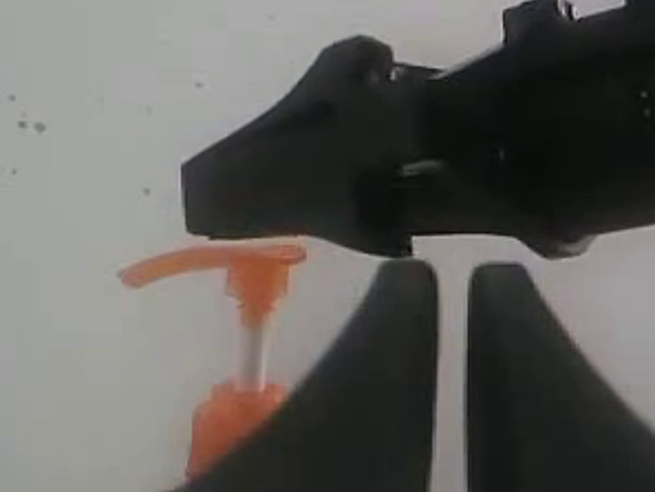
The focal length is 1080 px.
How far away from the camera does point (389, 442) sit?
81 millimetres

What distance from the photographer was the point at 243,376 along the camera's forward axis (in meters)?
0.37

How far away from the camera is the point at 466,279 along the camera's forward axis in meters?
0.11

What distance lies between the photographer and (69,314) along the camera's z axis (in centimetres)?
67.7

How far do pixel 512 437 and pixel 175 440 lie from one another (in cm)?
64.2

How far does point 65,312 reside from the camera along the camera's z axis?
67.6 centimetres

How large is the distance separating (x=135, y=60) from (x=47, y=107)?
0.183 feet

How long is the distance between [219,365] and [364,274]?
0.351ft

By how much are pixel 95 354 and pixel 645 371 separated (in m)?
0.39

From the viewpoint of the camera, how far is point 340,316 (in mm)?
731

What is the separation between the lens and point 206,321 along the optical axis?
0.70m

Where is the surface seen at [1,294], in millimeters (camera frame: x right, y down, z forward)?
(-184, 25, 664)

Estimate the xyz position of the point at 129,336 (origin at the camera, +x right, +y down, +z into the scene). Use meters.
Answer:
(-0.117, 0.052, 0.689)

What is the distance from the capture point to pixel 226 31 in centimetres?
67.0

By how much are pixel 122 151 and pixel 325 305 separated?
165mm

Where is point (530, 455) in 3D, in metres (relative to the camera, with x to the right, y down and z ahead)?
(0.014, 0.015, 0.079)

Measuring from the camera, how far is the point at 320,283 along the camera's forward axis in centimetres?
72.3

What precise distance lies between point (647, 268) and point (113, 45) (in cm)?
40.8
